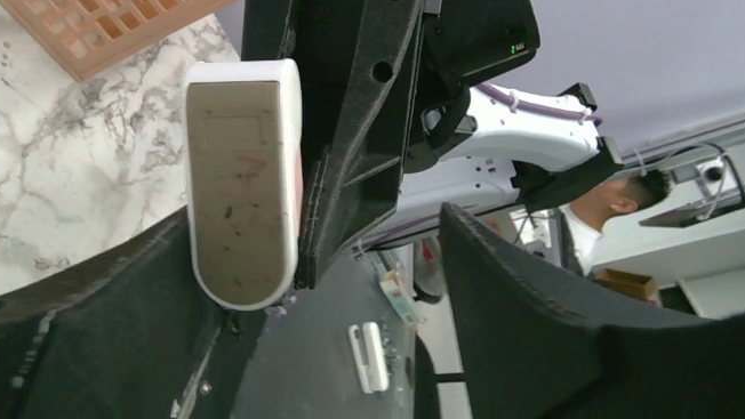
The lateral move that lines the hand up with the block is 2 centimetres left.
